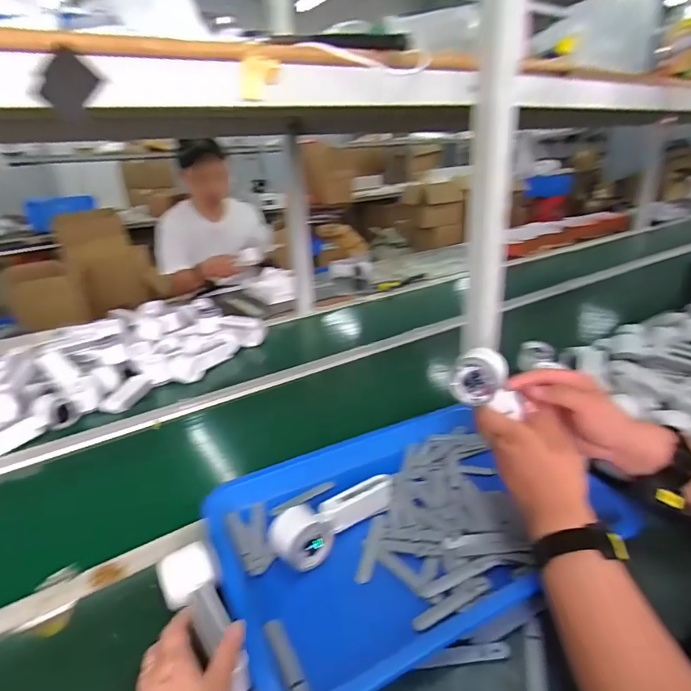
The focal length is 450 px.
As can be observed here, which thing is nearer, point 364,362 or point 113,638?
point 113,638

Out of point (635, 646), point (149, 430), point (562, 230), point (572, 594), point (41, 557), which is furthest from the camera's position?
point (562, 230)

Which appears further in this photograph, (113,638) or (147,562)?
(147,562)

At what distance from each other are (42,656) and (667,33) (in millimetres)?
1638

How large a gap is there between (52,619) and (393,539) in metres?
0.385

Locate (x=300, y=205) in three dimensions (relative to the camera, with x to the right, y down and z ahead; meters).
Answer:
(-0.128, -0.394, 1.298)

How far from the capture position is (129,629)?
500 millimetres

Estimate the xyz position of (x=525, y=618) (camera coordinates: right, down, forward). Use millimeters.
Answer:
(184, 279, 447)

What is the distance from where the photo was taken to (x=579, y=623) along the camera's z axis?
379 millimetres

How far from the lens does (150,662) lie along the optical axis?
1.214 ft

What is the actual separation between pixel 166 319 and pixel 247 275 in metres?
0.695

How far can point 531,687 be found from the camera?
1.303 ft

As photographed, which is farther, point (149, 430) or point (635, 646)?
point (149, 430)

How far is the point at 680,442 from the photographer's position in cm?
51.0

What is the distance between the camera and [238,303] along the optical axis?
149.3 cm

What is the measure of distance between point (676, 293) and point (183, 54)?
4.478ft

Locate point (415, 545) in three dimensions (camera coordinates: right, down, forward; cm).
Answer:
(8.7, 24.7, 54.5)

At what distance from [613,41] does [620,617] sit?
112.0 cm

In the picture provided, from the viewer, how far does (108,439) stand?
0.822 meters

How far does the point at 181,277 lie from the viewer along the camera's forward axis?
68.86 inches

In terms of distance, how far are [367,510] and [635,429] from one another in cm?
33.9

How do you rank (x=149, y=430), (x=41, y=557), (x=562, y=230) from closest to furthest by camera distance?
(x=41, y=557), (x=149, y=430), (x=562, y=230)

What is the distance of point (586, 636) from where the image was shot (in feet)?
1.220
